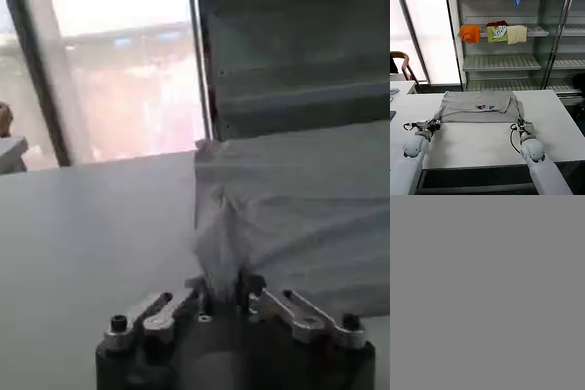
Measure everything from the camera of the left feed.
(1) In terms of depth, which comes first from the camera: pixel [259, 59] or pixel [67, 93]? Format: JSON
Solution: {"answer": "pixel [259, 59]"}
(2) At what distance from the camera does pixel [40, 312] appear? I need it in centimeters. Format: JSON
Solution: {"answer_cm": 23.0}
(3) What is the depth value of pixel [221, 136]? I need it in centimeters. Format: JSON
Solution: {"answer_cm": 136.5}
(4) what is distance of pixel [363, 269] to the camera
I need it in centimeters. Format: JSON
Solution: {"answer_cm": 22.2}
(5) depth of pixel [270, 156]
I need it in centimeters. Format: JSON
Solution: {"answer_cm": 39.8}
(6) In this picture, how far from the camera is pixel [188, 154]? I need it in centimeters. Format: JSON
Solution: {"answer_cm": 43.9}
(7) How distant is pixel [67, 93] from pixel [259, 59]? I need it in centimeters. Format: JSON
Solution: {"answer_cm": 83.7}
